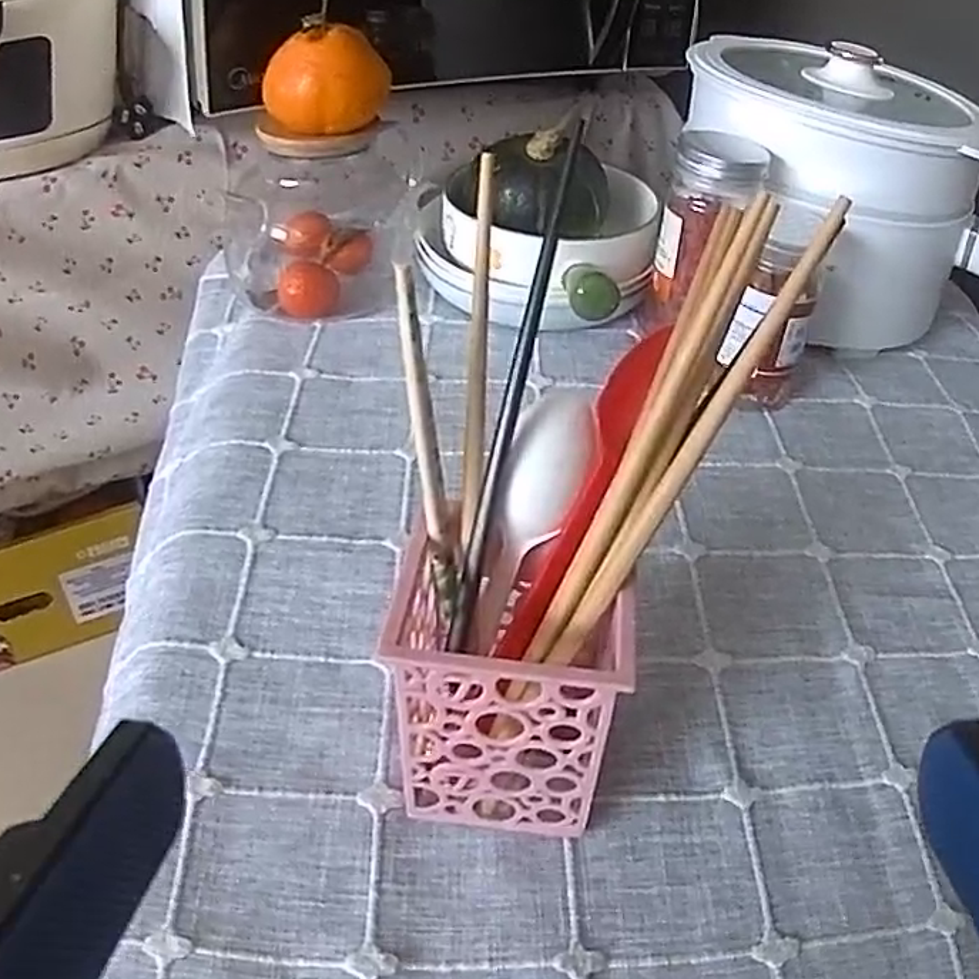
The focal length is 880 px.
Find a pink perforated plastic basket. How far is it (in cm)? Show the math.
Position in the image: (502, 746)
Edge pixels: (385, 668), (610, 724)
Size in the image = √((610 − 385)² + (724 − 668)²) = 232 px
Real size ≈ 7.2 cm
Distance = focal length × real size / size in the image = 880 × 7.2 / 232 = 27.3 cm
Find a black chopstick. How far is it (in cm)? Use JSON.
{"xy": [462, 623], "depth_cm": 29.6}
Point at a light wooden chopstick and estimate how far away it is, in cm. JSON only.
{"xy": [660, 495], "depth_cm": 27.1}
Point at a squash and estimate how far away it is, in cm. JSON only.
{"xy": [328, 83], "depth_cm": 47.3}
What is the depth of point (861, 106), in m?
0.516
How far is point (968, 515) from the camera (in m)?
0.477
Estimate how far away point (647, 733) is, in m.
0.352
